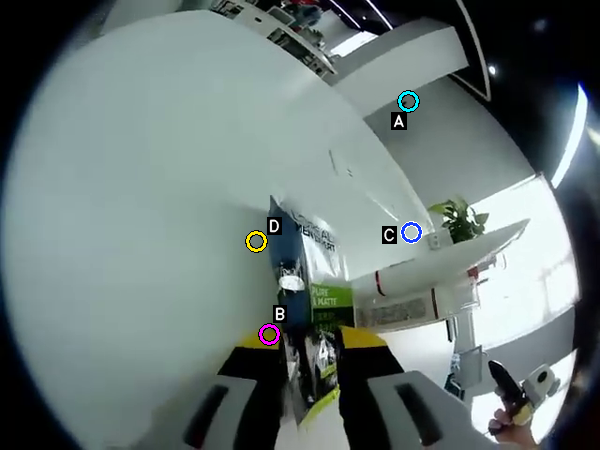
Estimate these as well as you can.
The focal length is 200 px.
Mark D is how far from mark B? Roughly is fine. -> 7 centimeters
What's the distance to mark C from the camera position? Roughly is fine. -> 56 centimeters
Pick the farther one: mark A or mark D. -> Mark A
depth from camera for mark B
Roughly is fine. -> 10 centimeters
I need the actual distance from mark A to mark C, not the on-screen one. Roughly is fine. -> 314 centimeters
